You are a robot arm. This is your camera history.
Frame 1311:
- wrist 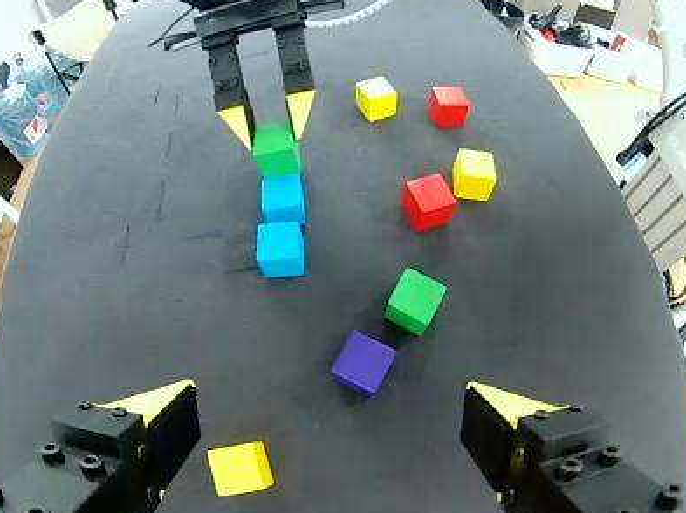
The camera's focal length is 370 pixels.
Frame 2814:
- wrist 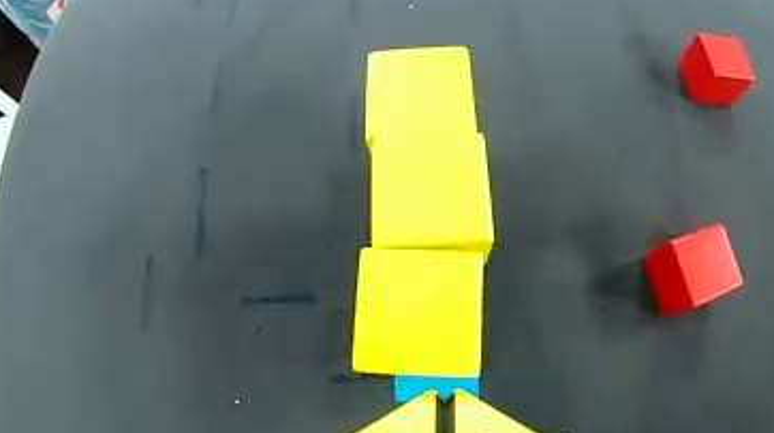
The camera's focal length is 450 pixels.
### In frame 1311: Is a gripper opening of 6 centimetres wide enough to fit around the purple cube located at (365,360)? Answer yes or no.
yes

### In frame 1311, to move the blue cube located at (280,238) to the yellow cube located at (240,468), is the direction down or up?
down

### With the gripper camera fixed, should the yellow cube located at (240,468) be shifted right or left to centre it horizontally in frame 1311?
right

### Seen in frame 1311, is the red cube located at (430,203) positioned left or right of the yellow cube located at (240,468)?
right

